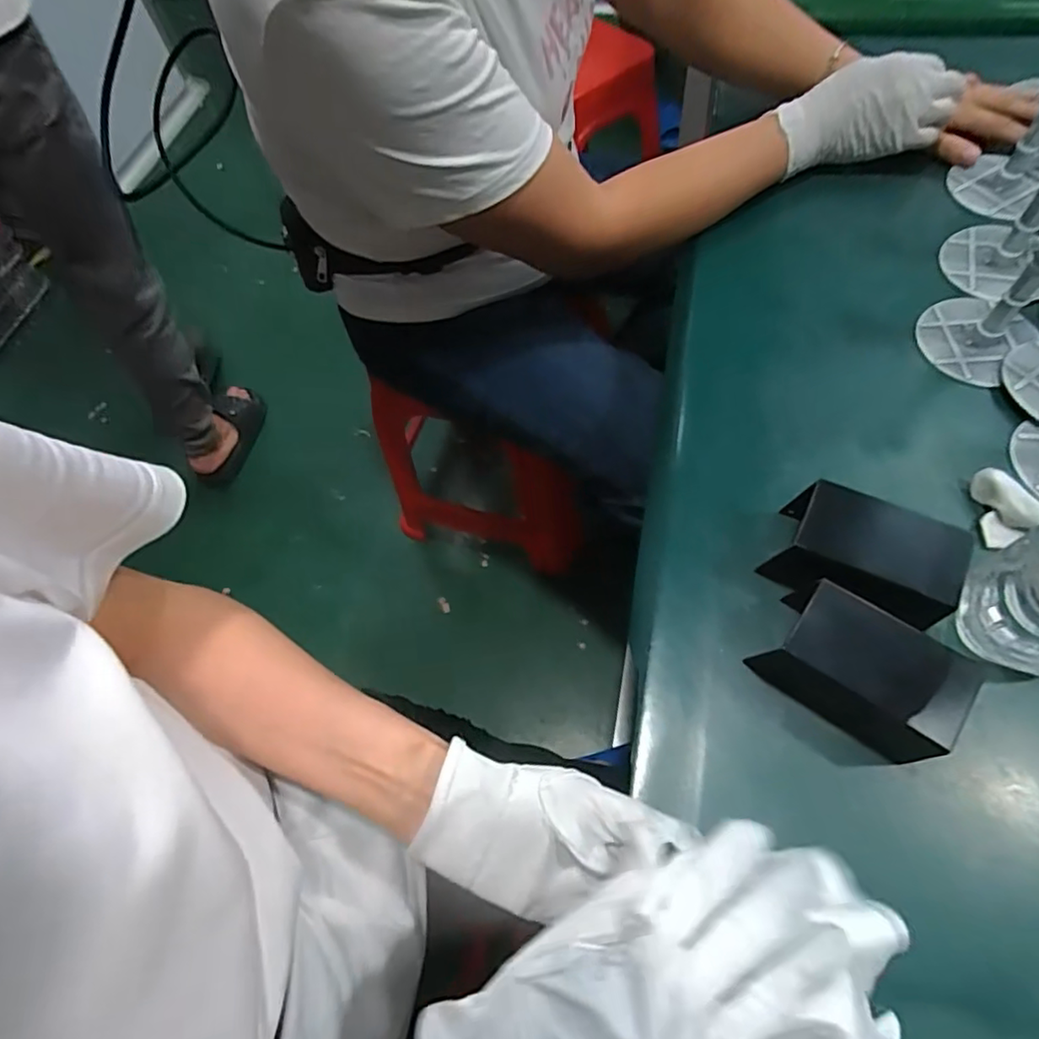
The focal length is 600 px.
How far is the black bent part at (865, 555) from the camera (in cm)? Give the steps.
Edge pixels: (780, 512), (964, 577)
Actual size ≈ 12.7 cm
Size in pixels = sqrt((964 - 780)^2 + (577 - 512)^2) = 195 px
Distance = focal length * actual size / size in pixels = 600 * 12.7 / 195 = 39.1 cm
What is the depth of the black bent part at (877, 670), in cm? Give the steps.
Edge pixels: (790, 631), (960, 731)
Actual size ≈ 12.1 cm
Size in pixels = sqrt((960 - 790)^2 + (731 - 631)^2) = 197 px
Distance = focal length * actual size / size in pixels = 600 * 12.1 / 197 = 36.9 cm
